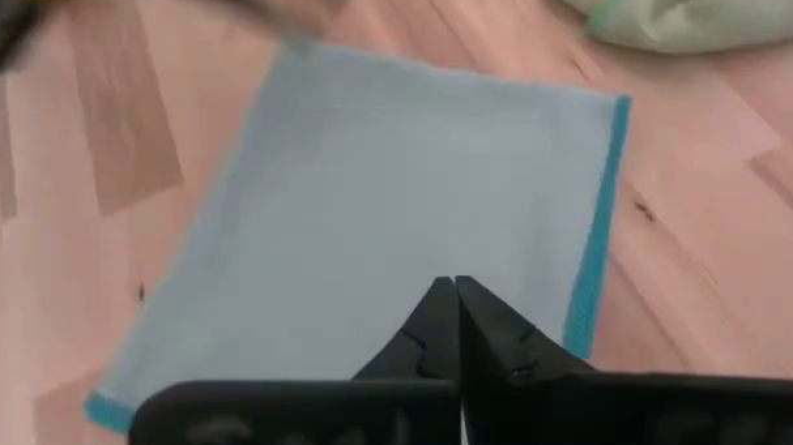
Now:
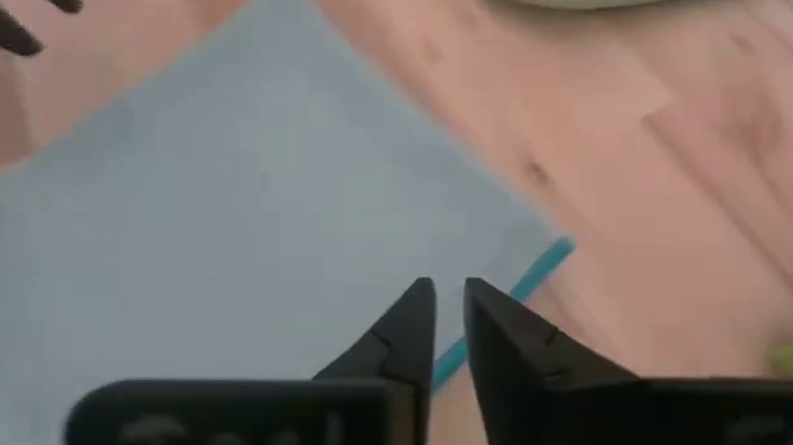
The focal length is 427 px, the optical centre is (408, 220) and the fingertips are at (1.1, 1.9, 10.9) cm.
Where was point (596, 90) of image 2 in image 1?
[700, 131]
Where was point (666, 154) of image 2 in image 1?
[774, 197]
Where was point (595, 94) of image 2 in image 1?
[699, 135]
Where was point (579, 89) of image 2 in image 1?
[683, 130]
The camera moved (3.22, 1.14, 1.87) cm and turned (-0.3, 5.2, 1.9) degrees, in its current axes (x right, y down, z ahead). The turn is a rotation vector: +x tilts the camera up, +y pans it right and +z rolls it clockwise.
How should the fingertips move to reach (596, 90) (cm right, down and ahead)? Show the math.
Match in image 1: (700, 131)
Lens distortion: small
Without the rotation = (700, 131) rotated by (0.3, -5.2, -1.9) degrees = (644, 125)
Shift in x = 644 - 596 = 48 px
Pixels from centre = 644 - 408 = 236 px
Depth = (focal length * move right - pixels from centre * move ahead) / shift = (427 * 3.22 - 236 * 1.87) / 48 = (1374.94 - 441.32) / 48 = 933.62 / 48 = 19.5 cm
Right of the camera = (x - centre x) * depth / focal length = (596 - 408) * 19.5 / 427 = 8.6 cm
Down from the camera = (y - centre y) * depth / focal length = (90 - 220) * 19.5 / 427 = -5.9 cm
From the fingertips = (right, down, depth) - fingertips = (8.6, -5.9, 19.5) - (1.1, 1.9, 10.9) = (7.5, -7.8, 8.6) cm
Would the fingertips close on that exact spot? no
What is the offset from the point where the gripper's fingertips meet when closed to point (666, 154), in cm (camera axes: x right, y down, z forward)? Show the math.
Match in image 1: (774, 197)
Lens distortion: small
Without the rotation = (774, 197) rotated by (0.3, -5.2, -1.9) degrees = (711, 186)
Shift in x = 711 - 666 = 45 px
Pixels from centre = 711 - 408 = 303 px
Depth = (focal length * move right - pixels from centre * move ahead) / shift = (427 * 3.22 - 303 * 1.87) / 45 = (1374.94 - 566.61) / 45 = 808.33 / 45 = 18.0 cm
Right of the camera: about 11.0 cm
Down from the camera: about -2.8 cm
From the fingertips = (right, down, depth) - fingertips = (11.0, -2.8, 18.0) - (1.1, 1.9, 10.9) = (9.9, -4.7, 7.1) cm
Would the fingertips close on that exact spot? no
